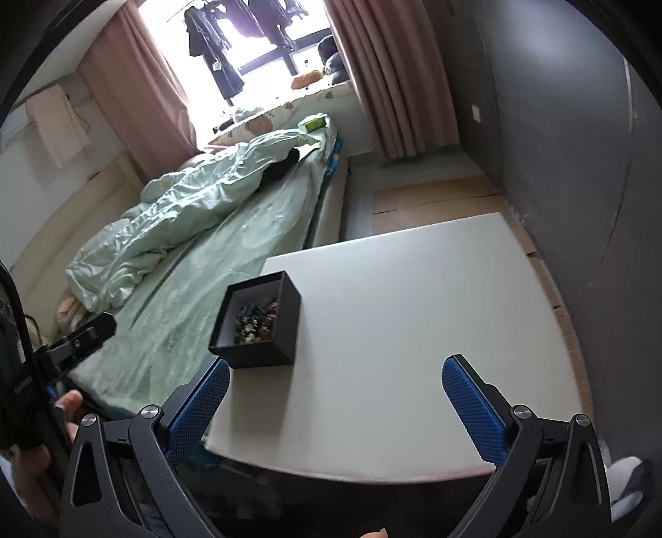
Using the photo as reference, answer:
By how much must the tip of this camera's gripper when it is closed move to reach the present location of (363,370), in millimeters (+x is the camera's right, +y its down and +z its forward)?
(30, 58, 139)

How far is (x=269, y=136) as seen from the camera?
85.0 cm

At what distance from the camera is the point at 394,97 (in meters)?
1.17

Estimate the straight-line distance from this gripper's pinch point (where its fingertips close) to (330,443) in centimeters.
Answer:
15.3

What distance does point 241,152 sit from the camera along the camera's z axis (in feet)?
3.67

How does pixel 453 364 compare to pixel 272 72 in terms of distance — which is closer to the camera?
pixel 453 364

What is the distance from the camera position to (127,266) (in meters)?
0.73

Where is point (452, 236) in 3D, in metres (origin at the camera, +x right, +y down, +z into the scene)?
(0.178, -0.072, 0.351)

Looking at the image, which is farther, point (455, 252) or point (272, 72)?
point (272, 72)

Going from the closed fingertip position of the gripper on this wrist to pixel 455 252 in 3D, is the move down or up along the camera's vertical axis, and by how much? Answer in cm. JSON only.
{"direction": "up", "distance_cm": 8.1}

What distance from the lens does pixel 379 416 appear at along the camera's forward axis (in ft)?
0.74

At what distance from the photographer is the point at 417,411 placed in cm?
21.6

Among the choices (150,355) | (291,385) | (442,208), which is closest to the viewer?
(291,385)

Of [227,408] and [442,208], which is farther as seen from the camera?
[442,208]

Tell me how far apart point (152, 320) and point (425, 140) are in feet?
5.61

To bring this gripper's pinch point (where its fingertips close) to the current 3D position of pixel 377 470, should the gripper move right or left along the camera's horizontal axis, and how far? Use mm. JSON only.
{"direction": "right", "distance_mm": 38}

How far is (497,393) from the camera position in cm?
7.1

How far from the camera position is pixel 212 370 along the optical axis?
0.09m

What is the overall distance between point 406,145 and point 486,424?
168.2 centimetres

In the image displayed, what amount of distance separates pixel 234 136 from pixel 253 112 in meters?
0.32

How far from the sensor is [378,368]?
26.4cm

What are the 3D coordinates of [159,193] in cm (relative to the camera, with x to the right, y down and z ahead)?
(-106.5, -55.5, 120.6)

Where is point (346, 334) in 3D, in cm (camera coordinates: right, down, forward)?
(1.5, 6.1, 30.8)

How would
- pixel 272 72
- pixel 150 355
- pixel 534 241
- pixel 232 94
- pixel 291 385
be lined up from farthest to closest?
pixel 272 72 > pixel 232 94 > pixel 534 241 > pixel 150 355 > pixel 291 385

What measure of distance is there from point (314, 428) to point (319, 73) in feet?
8.02

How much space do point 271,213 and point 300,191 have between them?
0.14 metres

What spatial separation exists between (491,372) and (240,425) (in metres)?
0.29
